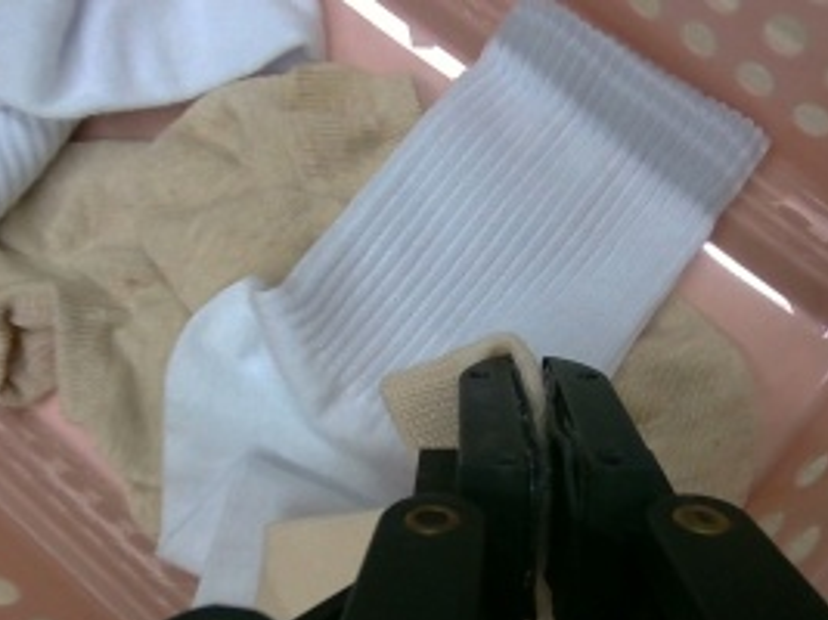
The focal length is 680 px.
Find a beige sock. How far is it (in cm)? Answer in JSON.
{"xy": [147, 224], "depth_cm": 15.9}
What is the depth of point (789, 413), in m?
0.157
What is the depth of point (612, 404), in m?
0.093
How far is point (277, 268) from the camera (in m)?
0.148
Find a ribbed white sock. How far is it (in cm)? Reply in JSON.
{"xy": [525, 227], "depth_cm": 15.3}
